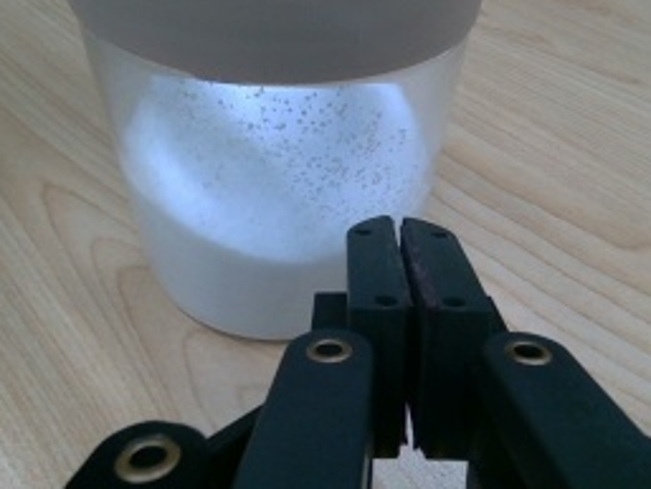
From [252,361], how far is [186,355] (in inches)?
0.64

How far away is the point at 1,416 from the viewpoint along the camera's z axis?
0.126 m

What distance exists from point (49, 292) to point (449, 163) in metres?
0.133

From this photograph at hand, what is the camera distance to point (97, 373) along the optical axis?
0.134 m

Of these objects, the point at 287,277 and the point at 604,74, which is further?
the point at 604,74

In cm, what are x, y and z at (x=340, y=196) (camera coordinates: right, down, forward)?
(0.3, -0.9, 10.9)

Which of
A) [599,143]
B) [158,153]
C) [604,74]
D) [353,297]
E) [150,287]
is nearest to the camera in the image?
[353,297]

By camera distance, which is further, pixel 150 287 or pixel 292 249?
pixel 150 287

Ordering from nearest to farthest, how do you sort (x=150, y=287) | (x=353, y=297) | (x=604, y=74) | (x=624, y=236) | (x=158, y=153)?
1. (x=353, y=297)
2. (x=158, y=153)
3. (x=150, y=287)
4. (x=624, y=236)
5. (x=604, y=74)

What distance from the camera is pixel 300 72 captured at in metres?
0.085

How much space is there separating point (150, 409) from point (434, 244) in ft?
0.256

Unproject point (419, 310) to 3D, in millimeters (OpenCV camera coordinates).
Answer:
(14, 10, 81)

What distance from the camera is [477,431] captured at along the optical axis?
75 mm

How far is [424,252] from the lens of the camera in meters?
0.092

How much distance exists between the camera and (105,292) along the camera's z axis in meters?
0.151

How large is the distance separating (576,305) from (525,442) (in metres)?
0.109

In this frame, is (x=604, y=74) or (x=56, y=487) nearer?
(x=56, y=487)

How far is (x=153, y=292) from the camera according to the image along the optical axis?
0.152 metres

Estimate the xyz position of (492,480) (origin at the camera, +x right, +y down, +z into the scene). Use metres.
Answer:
(0.022, 0.031, 0.070)

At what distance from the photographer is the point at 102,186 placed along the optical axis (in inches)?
7.03

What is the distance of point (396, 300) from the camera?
0.079 metres

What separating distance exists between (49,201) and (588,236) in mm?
170
